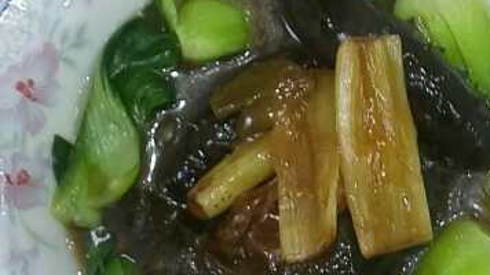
How far is the green bok choy leaf at (463, 35) located from the cooked vegetable dish at (309, 182)? A rough figure will do.
=> The distance from the green bok choy leaf at (463, 35) to the cooked vegetable dish at (309, 182) is 8 centimeters.
What's the camera depth reading for the green bok choy leaf at (463, 35)? A rough figure will do.
=> The green bok choy leaf at (463, 35) appears at a camera distance of 47 centimeters.
